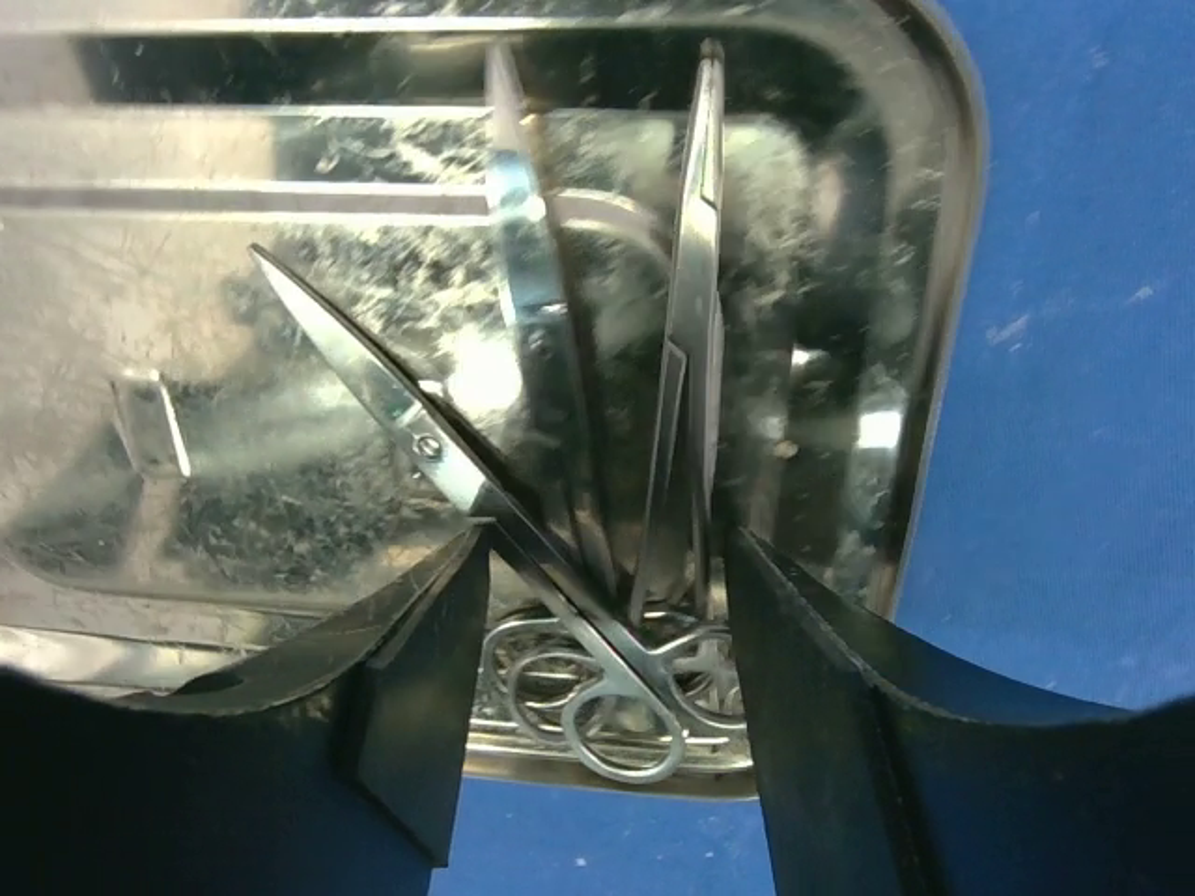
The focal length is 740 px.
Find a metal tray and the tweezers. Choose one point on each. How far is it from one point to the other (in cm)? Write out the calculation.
Metal tray: pixel (200, 495), depth ≈ 16.1 cm
Tweezers: pixel (542, 322), depth ≈ 13.2 cm
Difference across the image ≈ 8.5 cm
Depth difference = 16.1 - 13.2 = 2.9 cm
Total distance = √(difference across the image² + depth difference²) = √(8.5² + 2.9²) = 9.0 cm
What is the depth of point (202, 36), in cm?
12.0
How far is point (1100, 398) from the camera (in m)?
0.129
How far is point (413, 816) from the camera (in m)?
0.095
